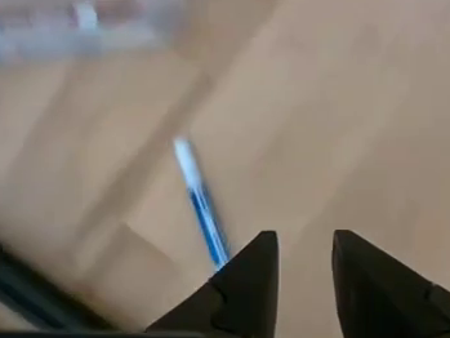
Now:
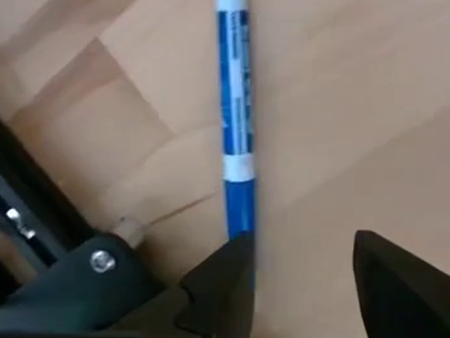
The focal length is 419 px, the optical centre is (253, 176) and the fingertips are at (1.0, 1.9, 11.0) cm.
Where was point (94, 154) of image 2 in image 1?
[134, 297]
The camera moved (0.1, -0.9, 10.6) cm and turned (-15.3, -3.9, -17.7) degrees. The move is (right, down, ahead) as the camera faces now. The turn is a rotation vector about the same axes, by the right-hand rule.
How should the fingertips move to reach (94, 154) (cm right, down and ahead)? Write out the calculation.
Match in image 1: (134, 297)
Lens distortion: small
Corrected for the turn = (134, 297) rotated by (15.3, 3.9, 17.7) degrees = (154, 147)
Disparity in x = 154 - 94 = 60 px
Pixels from centre = 154 - 253 = -99 px
Depth = (focal length * move right - pixels from centre * move ahead) / disparity = (419 * 0.1 - (-99) * 10.6) / 60 = (41.9 - (-1049.4)) / 60 = 1091.3 / 60 = 18.2 cm
Right of the camera = (x - centre x) * depth / focal length = (94 - 253) * 18.2 / 419 = -6.9 cm
Down from the camera = (y - centre y) * depth / focal length = (154 - 176) * 18.2 / 419 = -1.0 cm
From the fingertips = (right, down, depth) - fingertips = (-6.9, -1.0, 18.2) - (1.0, 1.9, 11.0) = (-7.9, -2.9, 7.2) cm
Between the fingers? no
